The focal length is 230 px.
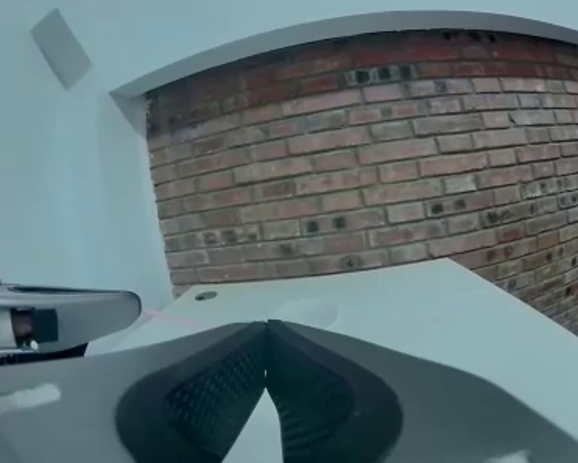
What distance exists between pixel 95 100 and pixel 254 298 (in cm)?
73.1

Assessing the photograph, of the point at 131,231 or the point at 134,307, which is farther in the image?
the point at 131,231

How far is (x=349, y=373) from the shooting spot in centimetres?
7.0

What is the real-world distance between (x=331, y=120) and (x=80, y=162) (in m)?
0.733

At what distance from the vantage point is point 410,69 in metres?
0.569

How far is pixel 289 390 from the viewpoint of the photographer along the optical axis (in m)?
0.092

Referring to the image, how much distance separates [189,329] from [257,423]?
0.295 meters

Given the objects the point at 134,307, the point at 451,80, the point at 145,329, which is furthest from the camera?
the point at 451,80

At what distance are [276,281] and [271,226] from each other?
16.5cm

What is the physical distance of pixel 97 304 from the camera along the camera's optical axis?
0.121 metres

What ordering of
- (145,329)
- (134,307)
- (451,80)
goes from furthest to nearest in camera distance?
(451,80)
(145,329)
(134,307)

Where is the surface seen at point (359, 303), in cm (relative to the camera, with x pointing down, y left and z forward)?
(15.7, -15.4, 50.2)

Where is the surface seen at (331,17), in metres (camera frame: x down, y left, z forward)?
(-0.516, -0.113, 0.444)

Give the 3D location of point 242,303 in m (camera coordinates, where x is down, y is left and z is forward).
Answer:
(0.185, 0.118, 0.585)

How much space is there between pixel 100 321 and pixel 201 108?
71.9cm

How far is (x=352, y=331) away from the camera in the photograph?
404mm

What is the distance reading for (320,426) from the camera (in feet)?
0.243

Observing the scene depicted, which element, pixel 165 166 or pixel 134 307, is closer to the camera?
pixel 134 307

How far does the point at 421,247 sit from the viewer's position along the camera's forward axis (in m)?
0.646

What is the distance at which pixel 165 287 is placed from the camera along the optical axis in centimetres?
74.1

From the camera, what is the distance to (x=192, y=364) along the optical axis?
0.227ft

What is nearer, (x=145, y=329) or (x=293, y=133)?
(x=145, y=329)

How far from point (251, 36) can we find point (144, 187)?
56.3 centimetres
